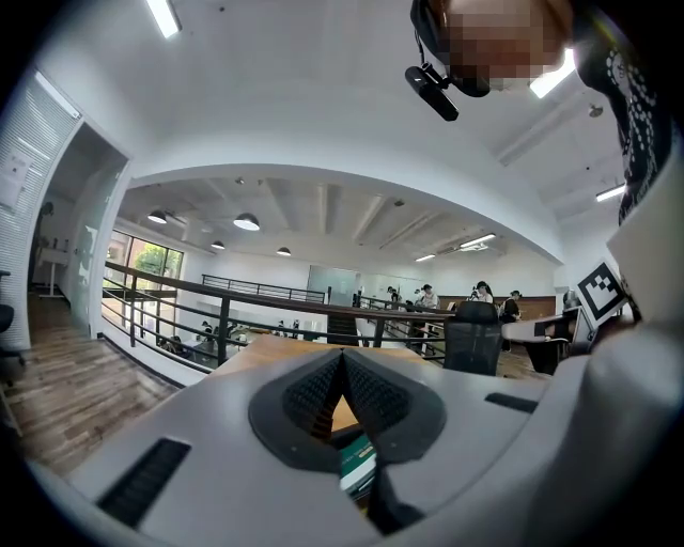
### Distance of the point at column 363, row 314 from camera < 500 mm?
Nope

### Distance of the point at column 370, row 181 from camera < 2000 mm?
Yep

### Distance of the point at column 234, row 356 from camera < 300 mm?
Nope

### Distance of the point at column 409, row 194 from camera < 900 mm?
Nope

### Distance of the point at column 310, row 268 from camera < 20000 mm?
Yep

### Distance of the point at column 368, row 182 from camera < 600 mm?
Nope

